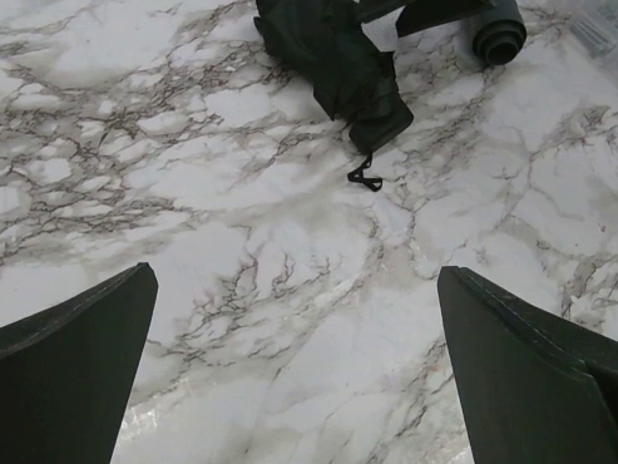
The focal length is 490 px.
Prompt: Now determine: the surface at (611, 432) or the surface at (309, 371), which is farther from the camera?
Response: the surface at (309, 371)

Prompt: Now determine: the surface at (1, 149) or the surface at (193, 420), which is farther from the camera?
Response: the surface at (1, 149)

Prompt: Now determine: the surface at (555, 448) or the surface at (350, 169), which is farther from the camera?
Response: the surface at (350, 169)

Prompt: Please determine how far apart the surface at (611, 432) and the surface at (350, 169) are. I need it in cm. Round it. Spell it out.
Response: thirty-seven centimetres

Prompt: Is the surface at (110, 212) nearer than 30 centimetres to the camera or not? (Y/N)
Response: N

